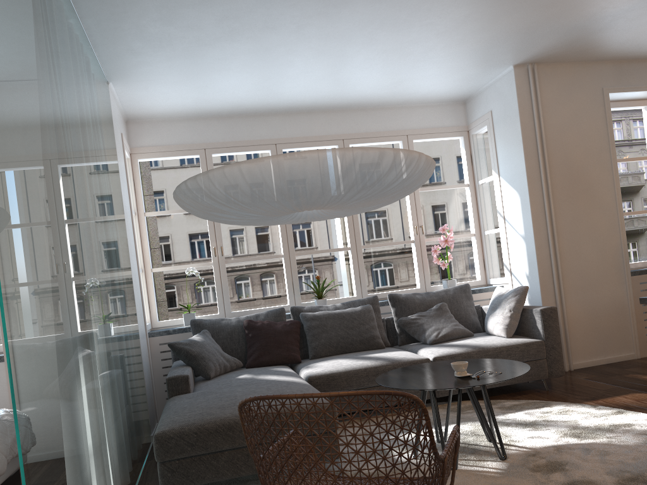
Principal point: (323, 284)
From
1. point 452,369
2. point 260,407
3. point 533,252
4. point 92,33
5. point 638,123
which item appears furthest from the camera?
point 638,123

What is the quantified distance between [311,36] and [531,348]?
2848 mm

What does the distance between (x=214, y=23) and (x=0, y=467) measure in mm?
2891

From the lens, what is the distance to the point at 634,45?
4.89 meters

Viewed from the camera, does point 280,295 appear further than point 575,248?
Yes

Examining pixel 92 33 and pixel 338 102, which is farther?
pixel 338 102

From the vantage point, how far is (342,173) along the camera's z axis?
256cm

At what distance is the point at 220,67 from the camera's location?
4.28m

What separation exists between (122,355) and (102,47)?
205cm

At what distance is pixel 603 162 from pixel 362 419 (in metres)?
3.31

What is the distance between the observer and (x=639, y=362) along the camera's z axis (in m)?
5.04

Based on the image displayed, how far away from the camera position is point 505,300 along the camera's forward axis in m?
4.66

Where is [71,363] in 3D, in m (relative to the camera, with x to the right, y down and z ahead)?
(-0.97, 0.30, 2.14)

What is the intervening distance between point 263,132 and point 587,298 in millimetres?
3444

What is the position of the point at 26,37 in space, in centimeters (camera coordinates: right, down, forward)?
(-110, -92, 207)

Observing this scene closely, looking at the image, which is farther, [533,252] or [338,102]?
[338,102]

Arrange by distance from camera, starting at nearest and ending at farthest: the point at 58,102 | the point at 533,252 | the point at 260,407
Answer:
the point at 260,407
the point at 58,102
the point at 533,252

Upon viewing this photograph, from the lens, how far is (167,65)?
4.12 meters

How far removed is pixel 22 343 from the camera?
162cm

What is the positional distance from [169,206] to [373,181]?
61.5m

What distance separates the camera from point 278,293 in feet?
196

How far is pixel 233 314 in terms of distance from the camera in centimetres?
539

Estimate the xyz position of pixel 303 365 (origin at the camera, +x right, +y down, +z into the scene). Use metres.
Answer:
(-0.16, 0.64, 4.44)
